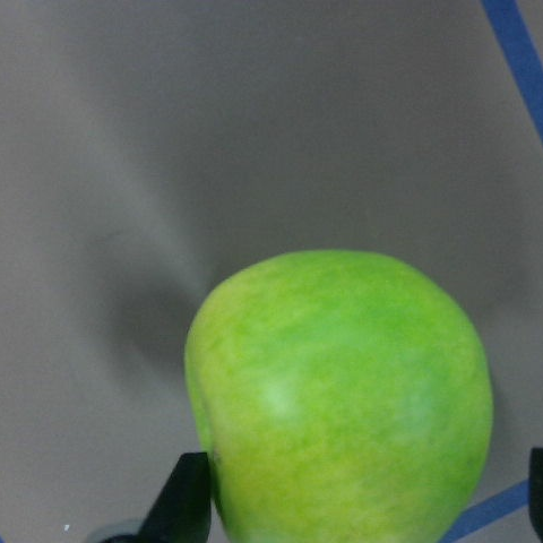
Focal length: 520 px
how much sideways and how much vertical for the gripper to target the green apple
Left by 0.9 cm and up by 4.0 cm
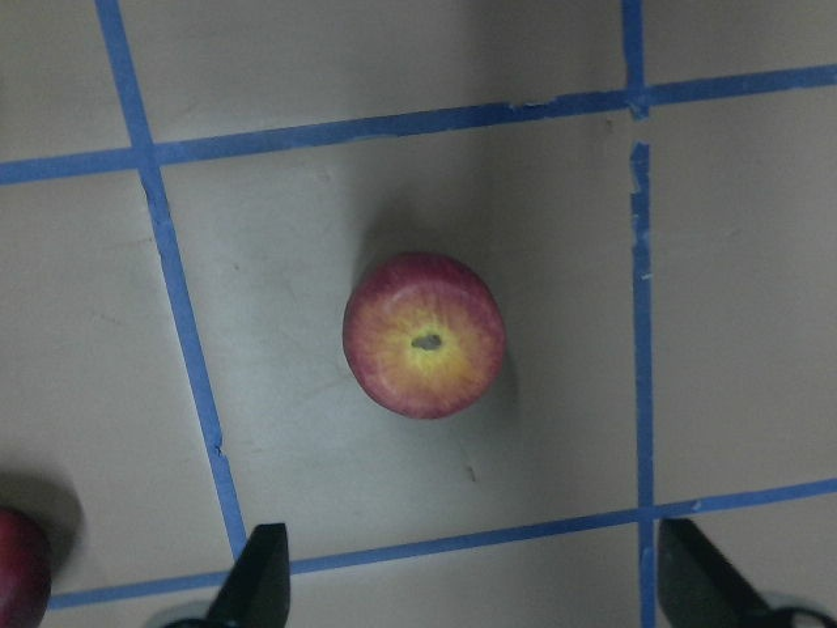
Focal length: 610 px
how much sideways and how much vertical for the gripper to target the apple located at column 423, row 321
Left by 1.3 cm and up by 4.4 cm
